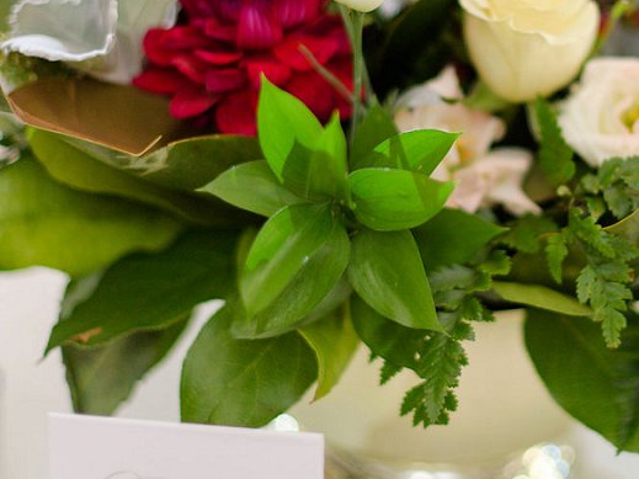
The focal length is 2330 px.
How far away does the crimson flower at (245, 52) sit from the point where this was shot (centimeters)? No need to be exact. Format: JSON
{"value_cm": 80}
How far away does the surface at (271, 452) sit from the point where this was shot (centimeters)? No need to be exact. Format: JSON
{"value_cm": 74}
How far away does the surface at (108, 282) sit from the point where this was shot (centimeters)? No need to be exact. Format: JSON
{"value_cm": 83}
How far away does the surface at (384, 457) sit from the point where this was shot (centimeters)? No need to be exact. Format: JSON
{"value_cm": 88}
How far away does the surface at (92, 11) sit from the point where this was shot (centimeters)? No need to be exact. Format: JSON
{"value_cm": 82}
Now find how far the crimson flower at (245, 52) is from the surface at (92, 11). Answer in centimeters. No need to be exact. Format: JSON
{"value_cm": 6}
